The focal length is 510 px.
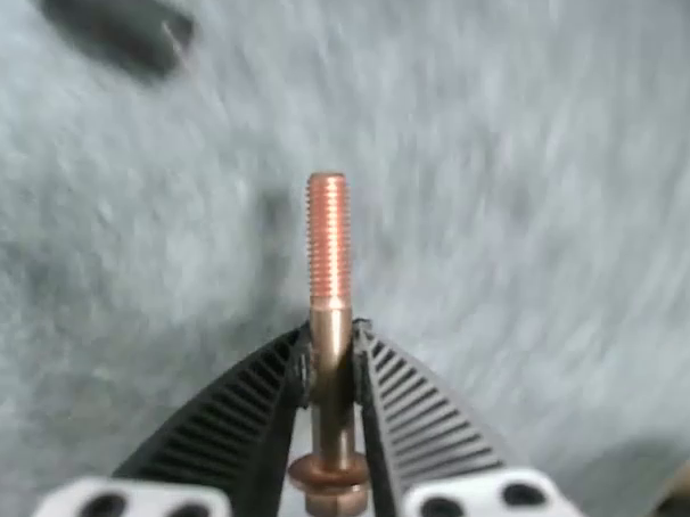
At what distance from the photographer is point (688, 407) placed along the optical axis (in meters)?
0.154

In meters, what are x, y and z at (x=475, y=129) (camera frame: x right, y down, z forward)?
(0.034, -0.034, 0.136)

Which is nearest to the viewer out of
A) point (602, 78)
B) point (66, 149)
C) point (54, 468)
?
point (602, 78)

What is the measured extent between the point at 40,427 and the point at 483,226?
17.8 cm

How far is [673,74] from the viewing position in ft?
0.411

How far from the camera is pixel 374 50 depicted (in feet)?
0.437

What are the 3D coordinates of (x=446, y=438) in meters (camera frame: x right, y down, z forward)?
(0.017, 0.030, 0.086)

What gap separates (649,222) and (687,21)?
4.9 cm

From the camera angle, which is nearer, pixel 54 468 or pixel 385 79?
pixel 385 79

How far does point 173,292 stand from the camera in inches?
6.50

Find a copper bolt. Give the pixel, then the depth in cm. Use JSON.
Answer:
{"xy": [329, 282], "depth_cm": 12.0}

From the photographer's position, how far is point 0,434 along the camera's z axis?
19.9cm

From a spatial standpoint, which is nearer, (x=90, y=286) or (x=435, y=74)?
(x=435, y=74)

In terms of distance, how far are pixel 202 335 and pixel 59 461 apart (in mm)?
89

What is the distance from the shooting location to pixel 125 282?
16.7cm

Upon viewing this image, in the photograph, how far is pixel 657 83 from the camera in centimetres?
12.7

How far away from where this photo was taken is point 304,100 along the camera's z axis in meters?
0.140
